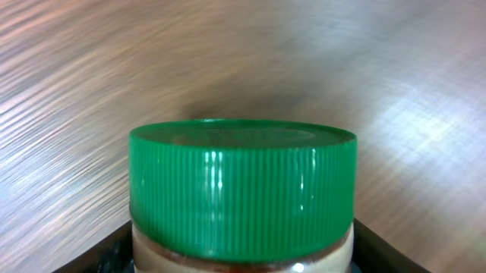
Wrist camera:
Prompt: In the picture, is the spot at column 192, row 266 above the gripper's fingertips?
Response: no

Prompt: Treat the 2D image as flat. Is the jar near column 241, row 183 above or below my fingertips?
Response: above

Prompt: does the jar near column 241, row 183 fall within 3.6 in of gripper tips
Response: yes

